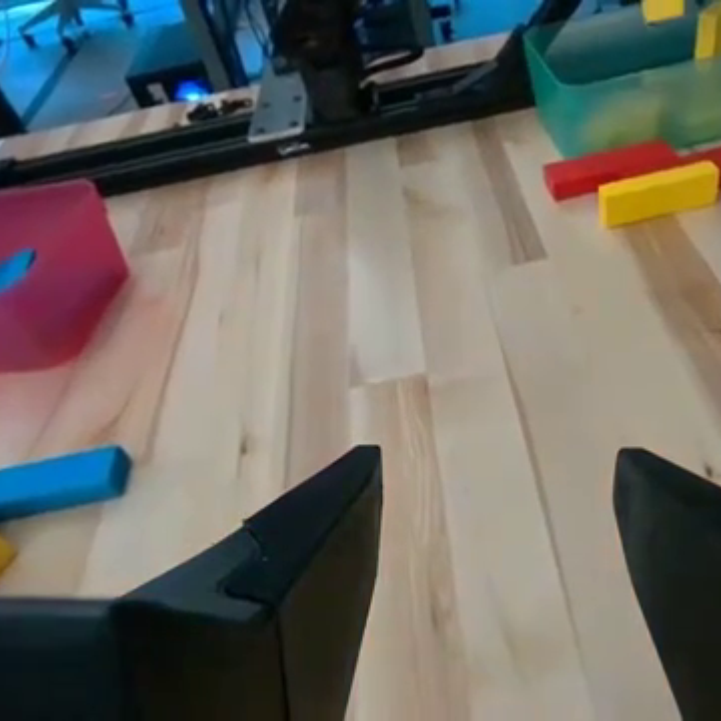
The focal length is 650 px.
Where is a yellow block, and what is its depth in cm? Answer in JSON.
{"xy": [667, 191], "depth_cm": 41.7}
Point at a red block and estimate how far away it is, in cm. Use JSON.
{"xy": [573, 177], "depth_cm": 45.3}
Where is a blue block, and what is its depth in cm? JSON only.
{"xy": [53, 483], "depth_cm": 32.9}
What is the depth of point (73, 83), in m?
2.998
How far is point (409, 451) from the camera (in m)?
0.326
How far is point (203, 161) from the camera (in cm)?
56.8
